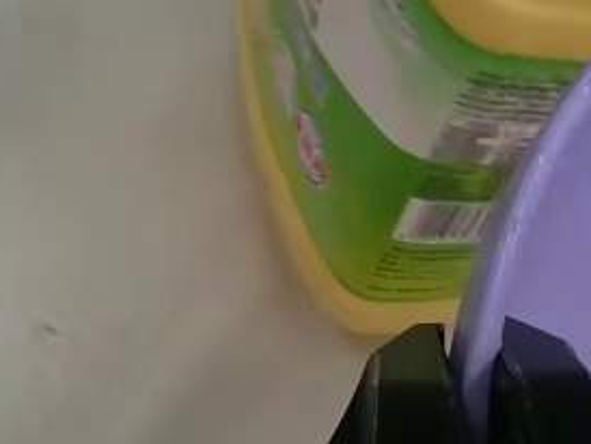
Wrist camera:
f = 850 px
camera depth of the spot at pixel (369, 395) = 73 mm
the spot at pixel (367, 151) range from camera = 189 mm
the spot at pixel (158, 434) observed depth = 234 mm
which farther the spot at pixel (523, 337) or the spot at pixel (42, 404) = the spot at pixel (42, 404)
Distance (the spot at pixel (369, 395), the spot at pixel (98, 350)) = 184 mm
lens-to-spot at pixel (570, 302) distance = 110 mm
measured depth of the spot at pixel (98, 350) = 245 mm
the spot at pixel (570, 302) to the spot at pixel (367, 151) dist = 86 mm
